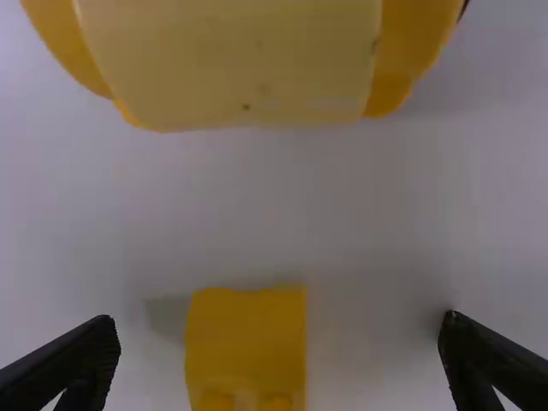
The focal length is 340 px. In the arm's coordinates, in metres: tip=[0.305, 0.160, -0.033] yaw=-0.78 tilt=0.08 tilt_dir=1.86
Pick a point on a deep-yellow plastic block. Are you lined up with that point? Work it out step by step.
Deep-yellow plastic block: at (246, 347)
Where the gripper would land: (277, 332)
Offset right in the picture: about -0.007 m
Offset up in the picture: about 0.007 m, after correcting for the viewing angle (in raw pixels, the point is below the landing spot)
Picture right, in the arm's axes = (cos(yaw), sin(yaw)) = (cos(-0.78), sin(-0.78)) = (0.711, -0.703)
Picture up, in the arm's axes = (-sin(yaw), cos(yaw)) = (0.703, 0.711)
Move = offset right * picture right + offset up * picture up = -0.007 * (0.711, -0.703) + 0.007 * (0.703, 0.711) = (0.000, 0.010) m
Target = tip + move = (0.305, 0.160) + (0.000, 0.010) = (0.305, 0.170) m
Distance to move = sqrt(0.000^2 + 0.010^2) = 0.010 m
Lined up (within 0.02 m)? 0.010 < 0.02, so yes
